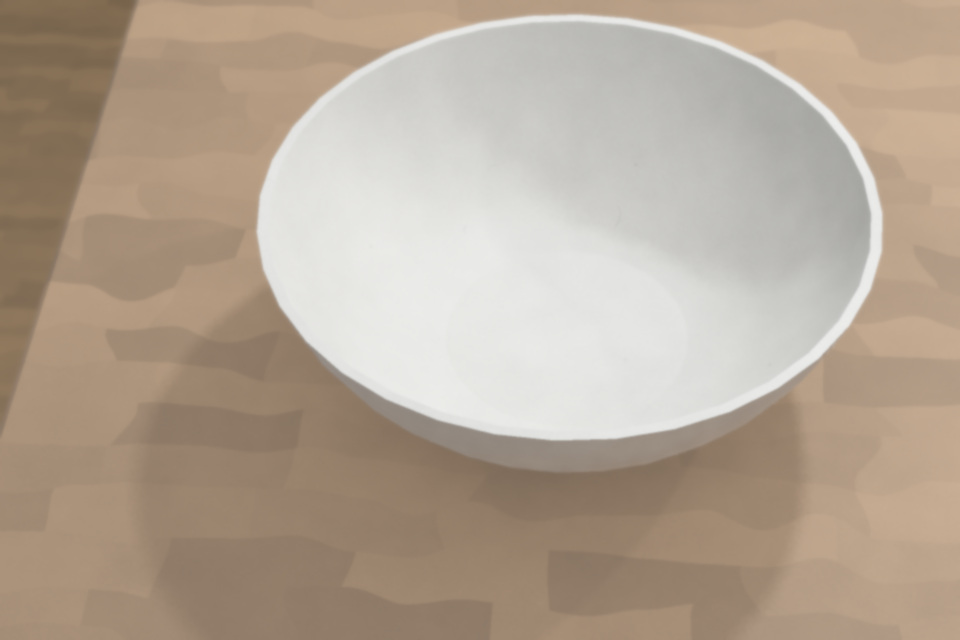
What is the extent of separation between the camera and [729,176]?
627 mm

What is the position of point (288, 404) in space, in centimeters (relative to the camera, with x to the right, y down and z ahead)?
(-5.7, 2.5, 60.0)

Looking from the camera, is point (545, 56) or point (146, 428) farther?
point (545, 56)

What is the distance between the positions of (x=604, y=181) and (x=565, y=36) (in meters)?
0.05

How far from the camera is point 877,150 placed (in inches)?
26.55

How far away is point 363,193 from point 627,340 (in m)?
0.09

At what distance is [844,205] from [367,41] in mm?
210

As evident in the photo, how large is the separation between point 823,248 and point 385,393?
149 millimetres

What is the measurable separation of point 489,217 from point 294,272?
86 millimetres

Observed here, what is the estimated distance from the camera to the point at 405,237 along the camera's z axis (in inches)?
24.72

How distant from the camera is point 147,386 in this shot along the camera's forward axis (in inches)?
23.88

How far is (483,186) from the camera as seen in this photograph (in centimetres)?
64.2

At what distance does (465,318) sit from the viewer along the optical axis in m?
0.62

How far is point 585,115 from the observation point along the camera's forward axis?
0.64m

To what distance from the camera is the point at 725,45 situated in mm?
623

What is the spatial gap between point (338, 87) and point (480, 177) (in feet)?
0.19

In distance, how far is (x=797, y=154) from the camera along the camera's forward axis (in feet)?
2.00

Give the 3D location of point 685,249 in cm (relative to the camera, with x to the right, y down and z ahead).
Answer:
(6.5, -2.2, 63.1)

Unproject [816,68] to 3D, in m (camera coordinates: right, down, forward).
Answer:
(0.118, -0.089, 0.705)

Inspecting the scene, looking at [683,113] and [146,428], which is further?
[683,113]

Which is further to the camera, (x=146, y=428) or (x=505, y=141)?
(x=505, y=141)
